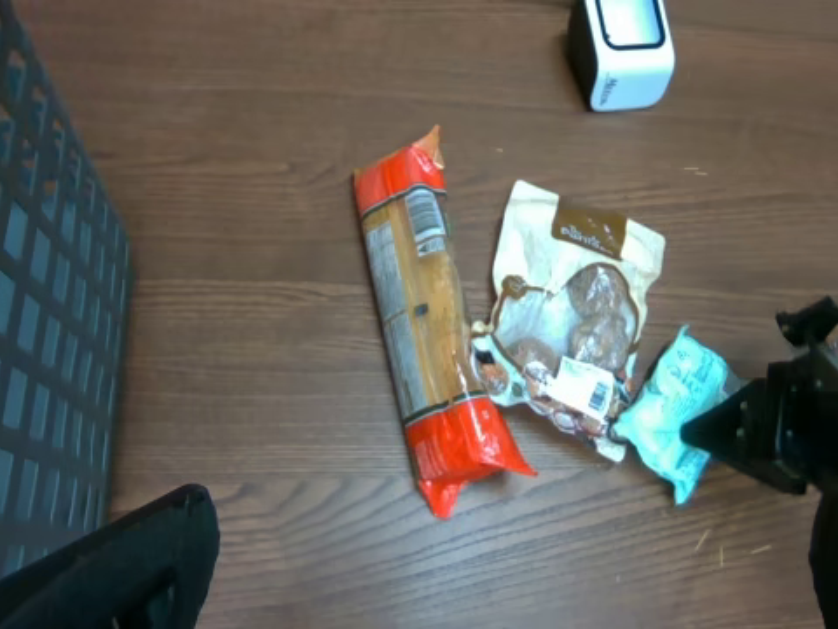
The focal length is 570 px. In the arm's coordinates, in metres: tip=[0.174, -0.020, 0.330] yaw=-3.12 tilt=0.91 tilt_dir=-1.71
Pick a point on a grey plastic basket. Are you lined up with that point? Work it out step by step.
Grey plastic basket: pixel (35, 236)
Spot straight below the gripper: (406, 564)
Gap right in the image ≈ -0.194 m
Gap up in the image ≈ 0.136 m
Image right, in the arm's axes = (cos(yaw), sin(yaw)) = (cos(-3.12), sin(-3.12)) = (-1.000, -0.022)
Image up, in the arm's axes = (-sin(yaw), cos(yaw)) = (0.022, -1.000)
Move = gap right × image right + gap up × image up = -0.194 × (-1.000, -0.022) + 0.136 × (0.022, -1.000) = (0.197, -0.132) m
Target = tip + move = (0.174, -0.020) + (0.197, -0.132) = (0.371, -0.152) m
Length of the move = √(0.197² + (-0.132)²) = 0.237 m
Lined up (within 0.02 m)? 0.237 ≥ 0.02, so no
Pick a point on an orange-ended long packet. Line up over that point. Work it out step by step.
Orange-ended long packet: pixel (458, 434)
Spot straight below the gripper: (406, 564)
Gap right in the image ≈ 0.027 m
Gap up in the image ≈ 0.081 m
Image right, in the arm's axes = (cos(yaw), sin(yaw)) = (cos(-3.12), sin(-3.12)) = (-1.000, -0.022)
Image up, in the arm's axes = (-sin(yaw), cos(yaw)) = (0.022, -1.000)
Move = gap right × image right + gap up × image up = 0.027 × (-1.000, -0.022) + 0.081 × (0.022, -1.000) = (-0.025, -0.082) m
Target = tip + move = (0.174, -0.020) + (-0.025, -0.082) = (0.149, -0.102) m
Length of the move = √((-0.025)² + (-0.082)²) = 0.086 m
Already lined up (within 0.02 m)? 0.086 ≥ 0.02, so no
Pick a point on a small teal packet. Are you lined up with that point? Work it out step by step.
Small teal packet: pixel (683, 392)
Spot straight below the gripper: (406, 564)
Gap right in the image ≈ 0.211 m
Gap up in the image ≈ 0.129 m
Image right, in the arm's axes = (cos(yaw), sin(yaw)) = (cos(-3.12), sin(-3.12)) = (-1.000, -0.022)
Image up, in the arm's axes = (-sin(yaw), cos(yaw)) = (0.022, -1.000)
Move = gap right × image right + gap up × image up = 0.211 × (-1.000, -0.022) + 0.129 × (0.022, -1.000) = (-0.208, -0.134) m
Target = tip + move = (0.174, -0.020) + (-0.208, -0.134) = (-0.034, -0.154) m
Length of the move = √((-0.208)² + (-0.134)²) = 0.247 m
Lined up (within 0.02 m)? 0.247 ≥ 0.02, so no
